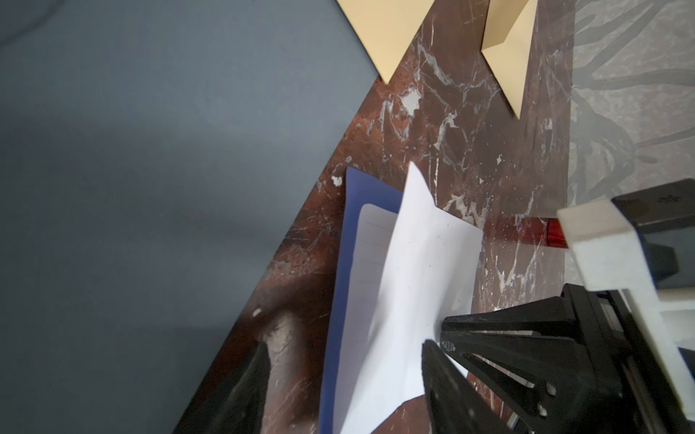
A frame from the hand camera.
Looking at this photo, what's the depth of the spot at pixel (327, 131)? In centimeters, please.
The camera is 11.3 cm from the spot at pixel (327, 131).

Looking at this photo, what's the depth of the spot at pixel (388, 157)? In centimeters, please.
The camera is 14.3 cm from the spot at pixel (388, 157).

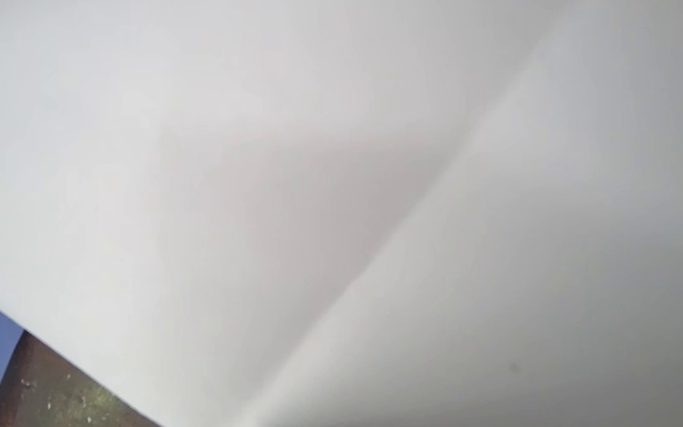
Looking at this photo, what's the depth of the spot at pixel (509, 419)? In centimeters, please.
The camera is 7.9 cm from the spot at pixel (509, 419).

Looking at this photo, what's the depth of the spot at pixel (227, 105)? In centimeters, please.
The camera is 8.0 cm from the spot at pixel (227, 105).

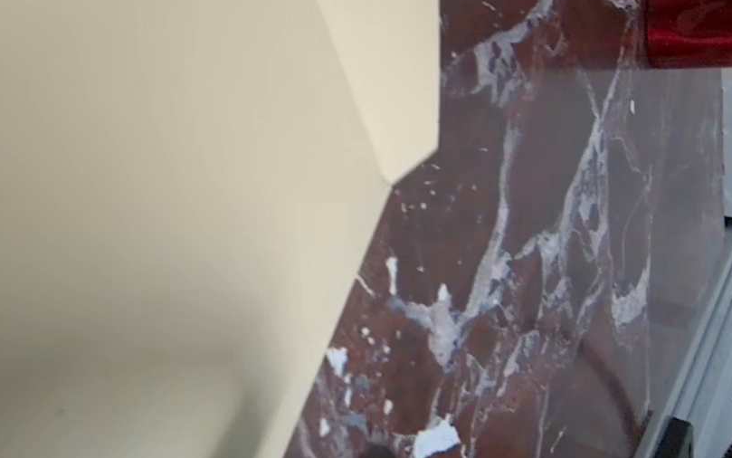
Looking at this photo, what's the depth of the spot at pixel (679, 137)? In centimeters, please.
The camera is 41.4 cm from the spot at pixel (679, 137).

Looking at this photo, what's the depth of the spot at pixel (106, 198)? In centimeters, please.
The camera is 9.6 cm from the spot at pixel (106, 198).

